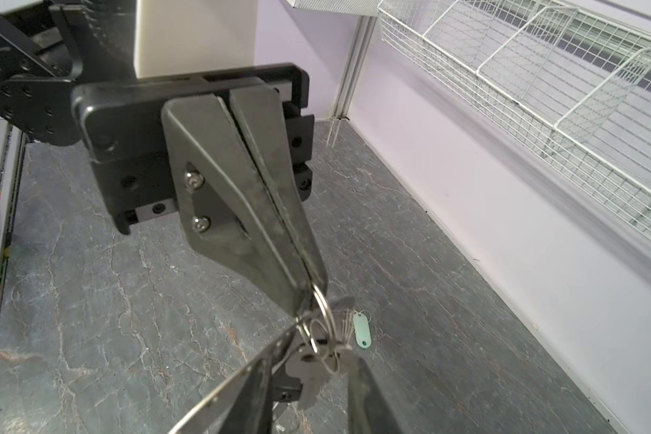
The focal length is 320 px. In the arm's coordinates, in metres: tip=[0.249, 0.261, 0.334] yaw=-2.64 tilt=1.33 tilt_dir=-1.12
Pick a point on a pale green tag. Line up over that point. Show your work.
Pale green tag: at (361, 332)
Where the gripper would land: below the picture
Offset right in the picture ≈ 0.148 m
Offset up in the picture ≈ 0.194 m
Picture right, in the arm's axes = (cos(yaw), sin(yaw)) = (cos(-2.64), sin(-2.64)) = (-0.877, -0.481)
Picture up, in the arm's axes = (-sin(yaw), cos(yaw)) = (0.481, -0.877)
Move = offset right × picture right + offset up × picture up = 0.148 × (-0.877, -0.481) + 0.194 × (0.481, -0.877) = (-0.036, -0.241) m
Target = tip + move = (0.249, 0.261) + (-0.036, -0.241) = (0.213, 0.020) m
Length of the move = √((-0.036)² + (-0.241)²) = 0.244 m
Already lined up (within 0.02 m)? 0.244 ≥ 0.02, so no
